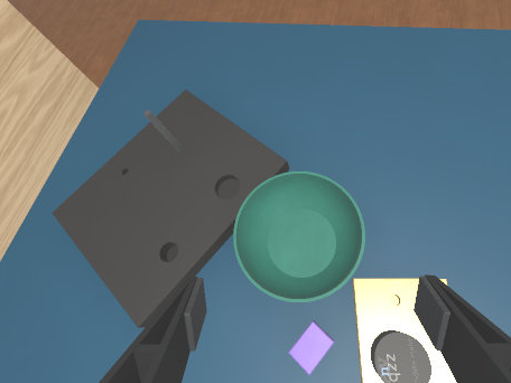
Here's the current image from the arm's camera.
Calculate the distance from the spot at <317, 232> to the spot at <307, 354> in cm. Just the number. 8.6
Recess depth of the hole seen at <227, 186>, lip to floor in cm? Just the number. 0.9
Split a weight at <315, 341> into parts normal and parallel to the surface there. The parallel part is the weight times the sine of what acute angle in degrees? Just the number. 0
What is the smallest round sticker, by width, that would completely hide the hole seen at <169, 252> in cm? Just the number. 1.6
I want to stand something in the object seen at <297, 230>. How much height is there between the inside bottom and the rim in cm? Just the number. 3.7
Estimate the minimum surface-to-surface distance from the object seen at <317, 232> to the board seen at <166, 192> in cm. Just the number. 1.0
